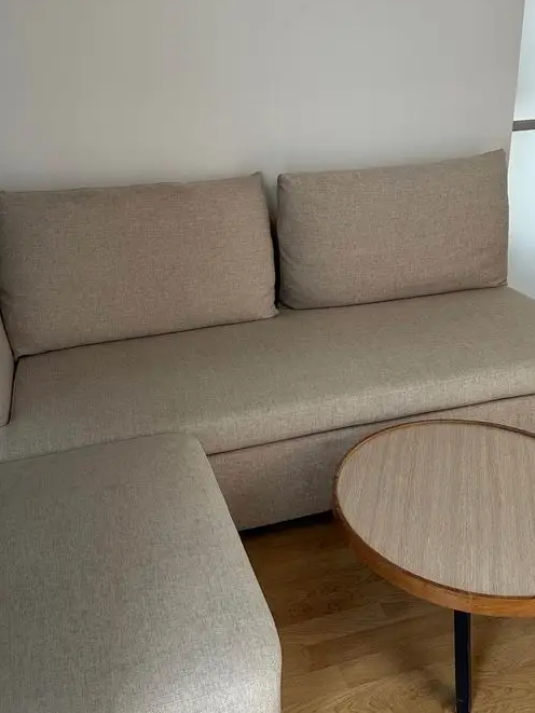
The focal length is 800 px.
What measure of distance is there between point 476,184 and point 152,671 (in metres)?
1.79

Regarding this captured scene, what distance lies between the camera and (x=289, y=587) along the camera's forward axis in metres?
1.90

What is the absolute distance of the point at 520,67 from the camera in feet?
9.01

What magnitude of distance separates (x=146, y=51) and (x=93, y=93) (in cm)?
19

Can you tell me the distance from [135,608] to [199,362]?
0.85 meters

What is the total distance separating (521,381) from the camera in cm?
207

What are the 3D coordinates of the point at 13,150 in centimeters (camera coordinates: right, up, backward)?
(-71, 58, -224)

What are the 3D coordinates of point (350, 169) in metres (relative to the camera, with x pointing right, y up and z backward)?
(0.26, 0.58, -2.45)

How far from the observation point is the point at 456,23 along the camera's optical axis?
98.2 inches

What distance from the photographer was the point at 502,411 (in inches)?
82.1

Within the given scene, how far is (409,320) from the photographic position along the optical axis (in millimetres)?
2282

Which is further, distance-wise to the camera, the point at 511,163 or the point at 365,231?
the point at 511,163

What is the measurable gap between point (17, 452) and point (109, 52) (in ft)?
3.79

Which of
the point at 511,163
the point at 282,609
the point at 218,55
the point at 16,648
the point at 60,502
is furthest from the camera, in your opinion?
the point at 511,163

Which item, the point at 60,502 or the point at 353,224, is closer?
the point at 60,502

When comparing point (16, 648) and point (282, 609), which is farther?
point (282, 609)

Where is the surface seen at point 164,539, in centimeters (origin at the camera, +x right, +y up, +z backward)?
(-18, -32, -143)

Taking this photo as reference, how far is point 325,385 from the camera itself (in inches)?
77.0

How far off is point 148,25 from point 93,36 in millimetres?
156

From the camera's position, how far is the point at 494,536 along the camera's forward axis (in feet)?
4.94

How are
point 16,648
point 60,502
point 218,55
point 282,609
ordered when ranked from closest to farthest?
point 16,648, point 60,502, point 282,609, point 218,55

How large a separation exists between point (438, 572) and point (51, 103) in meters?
1.62

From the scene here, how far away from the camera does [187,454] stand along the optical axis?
1.69m
